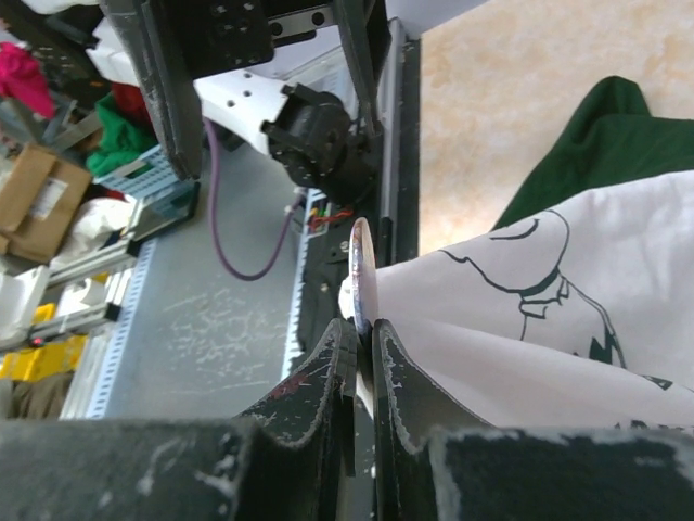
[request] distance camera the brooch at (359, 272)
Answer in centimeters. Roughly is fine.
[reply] About 14 centimeters
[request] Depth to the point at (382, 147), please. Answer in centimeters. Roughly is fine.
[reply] About 59 centimeters
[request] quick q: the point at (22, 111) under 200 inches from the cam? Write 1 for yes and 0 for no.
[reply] 1
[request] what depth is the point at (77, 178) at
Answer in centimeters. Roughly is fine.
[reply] About 143 centimeters
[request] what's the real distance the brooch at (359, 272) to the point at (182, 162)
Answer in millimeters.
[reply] About 75 millimeters
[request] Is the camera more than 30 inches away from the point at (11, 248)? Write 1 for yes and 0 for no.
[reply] 1
